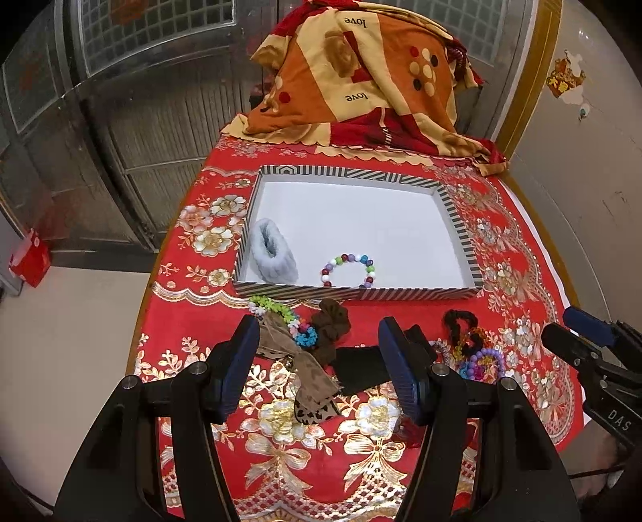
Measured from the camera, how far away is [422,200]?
423mm

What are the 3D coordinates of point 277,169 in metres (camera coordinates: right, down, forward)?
(-0.070, -0.160, 0.400)

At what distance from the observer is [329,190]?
415 mm

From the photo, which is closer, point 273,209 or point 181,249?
point 181,249

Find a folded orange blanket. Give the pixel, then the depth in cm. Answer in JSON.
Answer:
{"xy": [361, 80], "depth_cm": 49.5}

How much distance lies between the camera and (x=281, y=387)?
9.52 inches

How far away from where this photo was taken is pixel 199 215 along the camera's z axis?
1.203ft

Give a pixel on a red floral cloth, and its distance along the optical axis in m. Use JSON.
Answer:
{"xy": [201, 241], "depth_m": 0.342}

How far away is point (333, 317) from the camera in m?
0.258

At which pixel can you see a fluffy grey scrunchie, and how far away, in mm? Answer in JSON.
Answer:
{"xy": [271, 251], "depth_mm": 299}

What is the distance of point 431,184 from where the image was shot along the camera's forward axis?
0.415 m

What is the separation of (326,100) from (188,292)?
1.712 ft

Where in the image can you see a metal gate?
[120,121]

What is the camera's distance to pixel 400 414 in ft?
0.749

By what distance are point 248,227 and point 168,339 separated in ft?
0.613

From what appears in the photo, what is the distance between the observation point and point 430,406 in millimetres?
62

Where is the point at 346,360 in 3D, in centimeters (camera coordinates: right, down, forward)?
(3.0, 10.4, 24.7)

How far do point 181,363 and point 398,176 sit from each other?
442 millimetres

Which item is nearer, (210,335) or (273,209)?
(210,335)

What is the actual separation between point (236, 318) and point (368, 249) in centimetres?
20.3

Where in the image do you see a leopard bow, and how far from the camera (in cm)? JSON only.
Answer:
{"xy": [309, 382], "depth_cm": 21.6}

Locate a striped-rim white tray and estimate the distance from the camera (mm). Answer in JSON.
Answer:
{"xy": [458, 225], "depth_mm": 359}

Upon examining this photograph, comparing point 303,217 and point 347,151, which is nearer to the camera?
point 303,217
